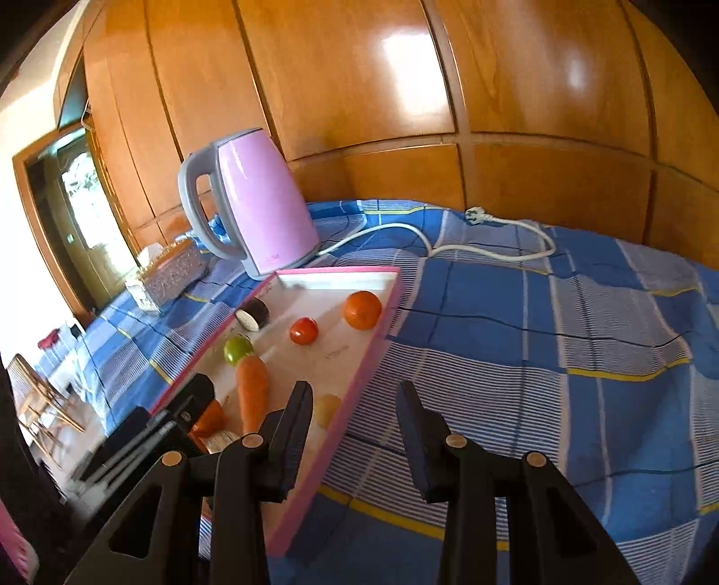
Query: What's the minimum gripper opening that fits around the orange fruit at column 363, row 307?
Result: 3.6 cm
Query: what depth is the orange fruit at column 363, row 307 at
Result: 26.5 cm
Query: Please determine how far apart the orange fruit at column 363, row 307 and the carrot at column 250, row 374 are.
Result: 12.3 cm
